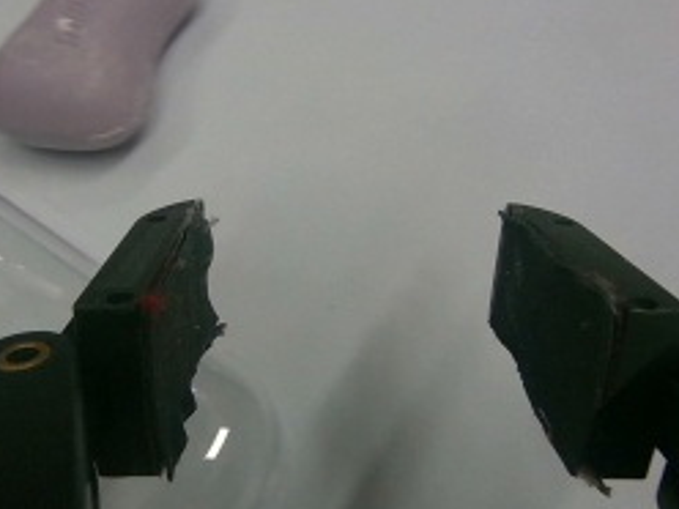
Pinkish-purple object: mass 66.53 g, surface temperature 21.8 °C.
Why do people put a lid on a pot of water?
A lid traps heat, so the water boils faster.
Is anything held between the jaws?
No, nothing is.
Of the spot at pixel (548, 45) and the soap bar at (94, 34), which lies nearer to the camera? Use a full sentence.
Comparing the spot at pixel (548, 45) with the soap bar at (94, 34), the nearer to the camera is the soap bar at (94, 34).
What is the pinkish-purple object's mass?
66.53 g
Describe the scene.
Two dark, worn gripper jaws are open above a pale, plain surface. A smooth pinkish-purple object with rounded ends is partly in view at the upper left, and something clear and shiny lies at the lower left.
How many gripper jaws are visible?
Two gripper jaws are visible.
